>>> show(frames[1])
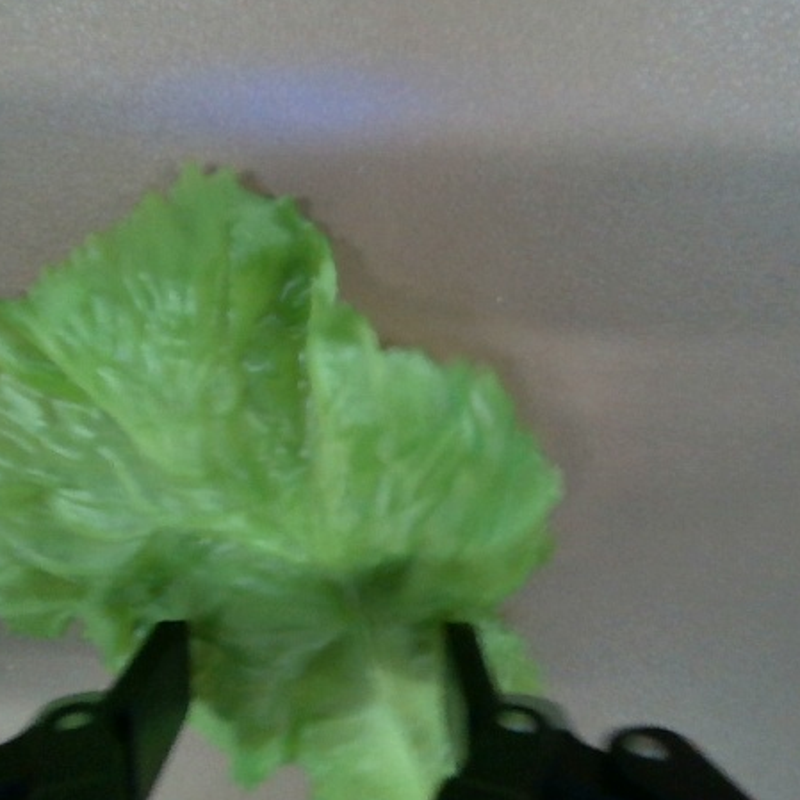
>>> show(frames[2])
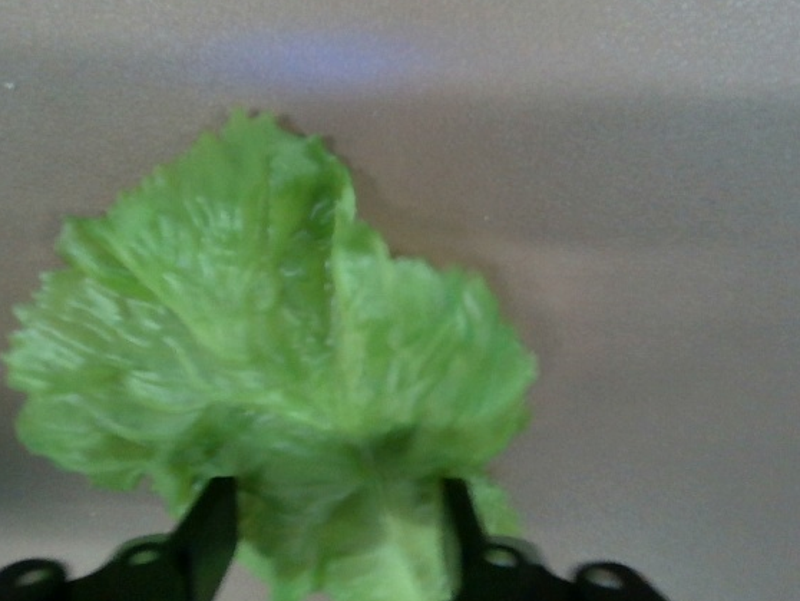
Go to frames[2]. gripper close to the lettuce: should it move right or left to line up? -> left
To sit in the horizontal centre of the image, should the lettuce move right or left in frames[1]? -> right
